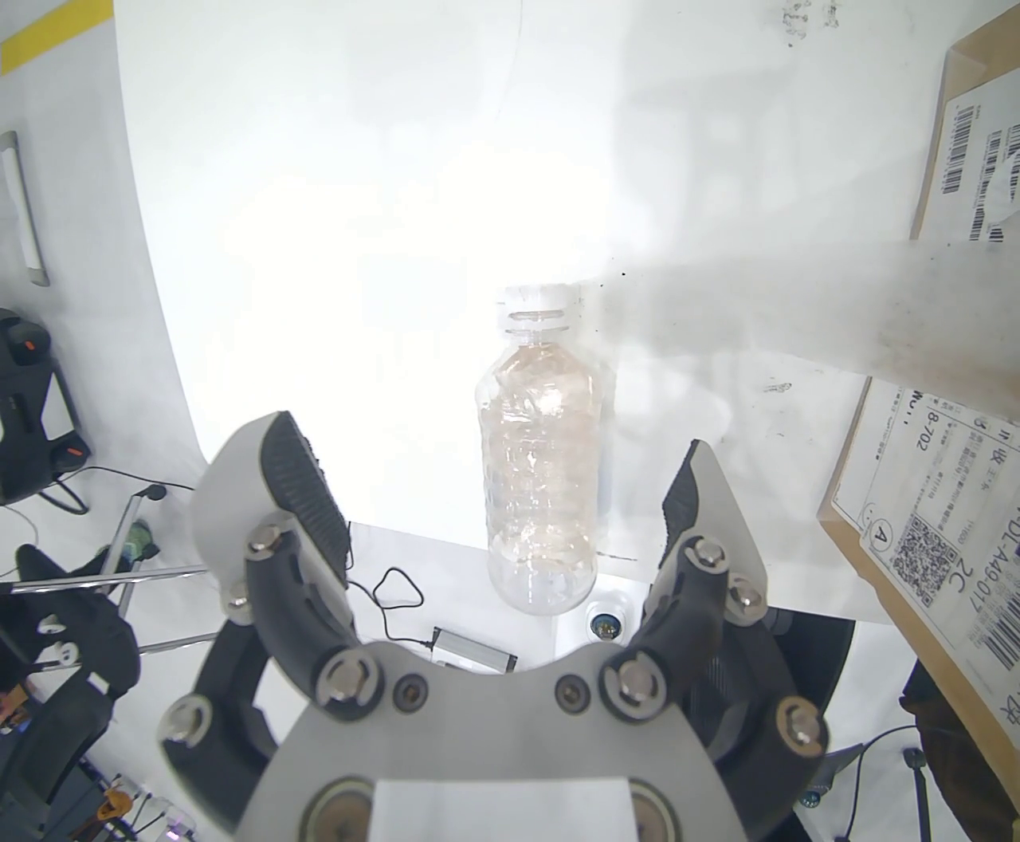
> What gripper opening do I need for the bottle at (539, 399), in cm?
Approximately 6.4 cm
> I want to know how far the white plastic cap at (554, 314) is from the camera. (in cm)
Approximately 17.4 cm
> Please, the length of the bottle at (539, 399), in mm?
Approximately 191 mm
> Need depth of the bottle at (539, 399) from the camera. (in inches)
Approximately 7.6 in
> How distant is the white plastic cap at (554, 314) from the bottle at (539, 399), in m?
Approximately 0.042 m
